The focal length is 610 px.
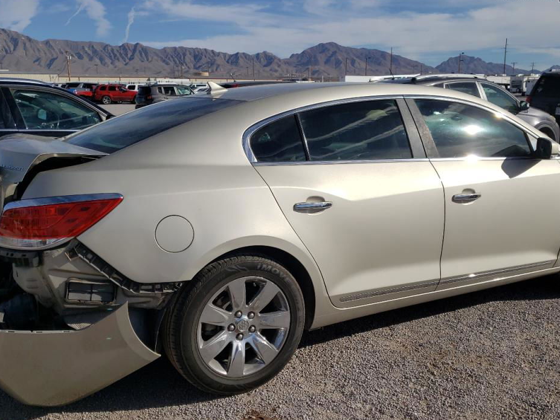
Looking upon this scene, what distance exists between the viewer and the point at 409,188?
3651 millimetres

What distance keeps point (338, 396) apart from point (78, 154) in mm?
1831

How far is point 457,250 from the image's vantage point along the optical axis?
12.7 ft

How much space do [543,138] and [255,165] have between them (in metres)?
2.23

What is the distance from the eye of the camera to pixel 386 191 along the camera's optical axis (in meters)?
3.57

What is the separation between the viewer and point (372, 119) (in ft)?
12.3

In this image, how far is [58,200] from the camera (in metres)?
2.83

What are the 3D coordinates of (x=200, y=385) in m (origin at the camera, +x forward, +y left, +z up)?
(3.13, 0.41, -0.90)

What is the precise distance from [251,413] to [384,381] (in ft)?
2.62

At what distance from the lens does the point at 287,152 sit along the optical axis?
3426 millimetres

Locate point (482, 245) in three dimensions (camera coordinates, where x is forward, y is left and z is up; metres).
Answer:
(3.97, -1.33, -0.23)

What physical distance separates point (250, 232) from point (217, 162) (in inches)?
16.3

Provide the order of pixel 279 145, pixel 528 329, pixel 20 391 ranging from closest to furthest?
1. pixel 20 391
2. pixel 279 145
3. pixel 528 329

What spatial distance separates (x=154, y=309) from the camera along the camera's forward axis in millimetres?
2964

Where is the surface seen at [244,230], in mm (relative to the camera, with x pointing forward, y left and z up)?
(3068, 175, -103)

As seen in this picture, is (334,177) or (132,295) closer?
(132,295)

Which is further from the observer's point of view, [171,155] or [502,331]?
[502,331]

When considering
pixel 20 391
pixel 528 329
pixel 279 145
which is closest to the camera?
pixel 20 391

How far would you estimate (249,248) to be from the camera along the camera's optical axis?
3148 millimetres

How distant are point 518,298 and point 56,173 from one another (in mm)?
3452

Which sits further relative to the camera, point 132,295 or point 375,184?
point 375,184

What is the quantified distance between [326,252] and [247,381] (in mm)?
812

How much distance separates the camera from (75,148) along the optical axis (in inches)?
131
